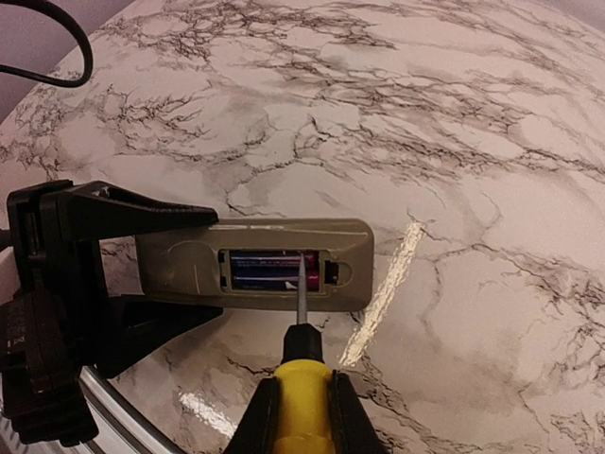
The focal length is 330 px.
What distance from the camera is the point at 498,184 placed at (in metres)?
0.21

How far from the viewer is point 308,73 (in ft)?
0.94

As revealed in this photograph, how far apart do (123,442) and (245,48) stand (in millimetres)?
379

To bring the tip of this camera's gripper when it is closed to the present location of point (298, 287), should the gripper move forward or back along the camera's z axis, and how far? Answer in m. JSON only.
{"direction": "forward", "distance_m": 0.053}

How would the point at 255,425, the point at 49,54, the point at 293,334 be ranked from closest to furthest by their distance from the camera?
the point at 255,425 < the point at 293,334 < the point at 49,54

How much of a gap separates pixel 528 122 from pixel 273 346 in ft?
0.91

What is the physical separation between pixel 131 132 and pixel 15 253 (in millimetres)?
209

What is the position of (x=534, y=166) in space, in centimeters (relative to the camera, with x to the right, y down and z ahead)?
(19.1, -4.6, 20.9)

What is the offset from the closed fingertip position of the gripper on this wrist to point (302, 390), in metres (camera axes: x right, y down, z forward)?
(0.000, -0.006, -0.012)

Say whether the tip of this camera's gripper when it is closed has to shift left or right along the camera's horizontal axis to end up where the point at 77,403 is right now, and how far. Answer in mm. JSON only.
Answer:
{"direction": "left", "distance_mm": 59}

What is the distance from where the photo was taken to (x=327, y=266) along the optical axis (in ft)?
0.52

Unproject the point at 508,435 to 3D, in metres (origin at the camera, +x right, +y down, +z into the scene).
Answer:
(0.123, 0.122, 0.133)

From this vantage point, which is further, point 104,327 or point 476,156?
point 476,156

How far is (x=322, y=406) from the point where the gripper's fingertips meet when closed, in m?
0.02

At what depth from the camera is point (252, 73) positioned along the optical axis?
29.9 cm

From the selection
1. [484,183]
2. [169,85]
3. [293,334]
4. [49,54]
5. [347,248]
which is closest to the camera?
[293,334]

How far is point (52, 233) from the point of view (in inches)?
4.47

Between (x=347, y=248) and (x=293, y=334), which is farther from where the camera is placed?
(x=347, y=248)

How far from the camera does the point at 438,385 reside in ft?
0.51

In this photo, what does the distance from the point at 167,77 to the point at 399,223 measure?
0.29 metres

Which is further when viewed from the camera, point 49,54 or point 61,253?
point 49,54

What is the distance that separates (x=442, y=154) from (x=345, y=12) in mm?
241

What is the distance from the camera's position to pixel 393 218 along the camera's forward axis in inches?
8.15

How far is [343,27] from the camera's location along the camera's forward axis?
12.64 inches

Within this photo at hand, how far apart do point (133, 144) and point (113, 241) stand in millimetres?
102

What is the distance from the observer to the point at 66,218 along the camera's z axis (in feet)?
0.38

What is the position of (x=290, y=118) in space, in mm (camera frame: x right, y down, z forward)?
(-4, -87, 260)
